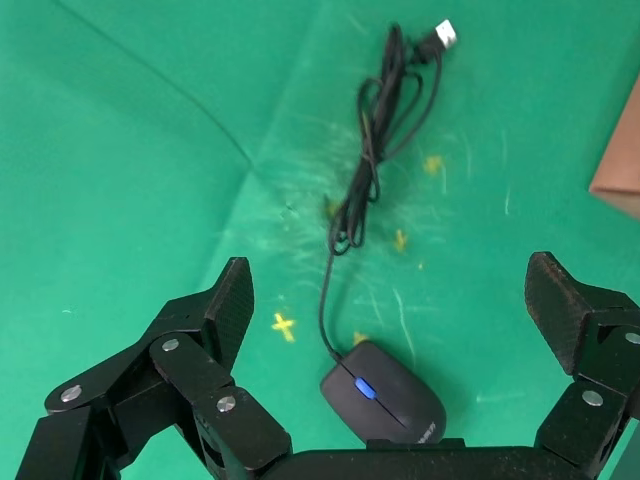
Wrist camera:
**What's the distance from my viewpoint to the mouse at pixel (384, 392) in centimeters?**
About 30.1 centimetres from the camera.

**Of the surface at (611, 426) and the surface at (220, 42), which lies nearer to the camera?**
It looks like the surface at (611, 426) is nearer.

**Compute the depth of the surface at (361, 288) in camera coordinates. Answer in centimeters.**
Close to 30.7 centimetres.

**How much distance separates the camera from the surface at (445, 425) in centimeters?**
Estimated at 32.7 centimetres.

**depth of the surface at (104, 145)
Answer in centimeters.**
The depth is 25.4 centimetres.

